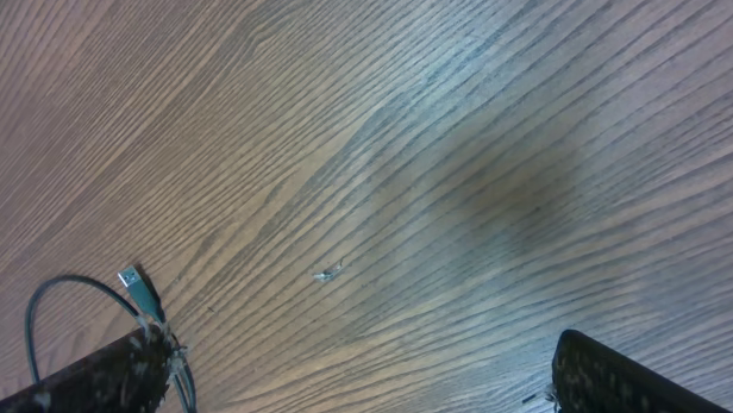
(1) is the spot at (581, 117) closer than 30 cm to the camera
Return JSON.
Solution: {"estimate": true}
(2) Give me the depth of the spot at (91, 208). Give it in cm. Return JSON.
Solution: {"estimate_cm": 32.3}
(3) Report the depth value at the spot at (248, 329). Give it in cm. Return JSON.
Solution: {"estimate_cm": 29.9}
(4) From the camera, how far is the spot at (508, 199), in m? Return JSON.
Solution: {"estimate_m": 0.228}
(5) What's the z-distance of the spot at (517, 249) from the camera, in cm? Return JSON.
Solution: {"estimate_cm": 23.2}
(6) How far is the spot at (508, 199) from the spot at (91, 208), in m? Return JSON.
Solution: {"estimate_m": 0.330}
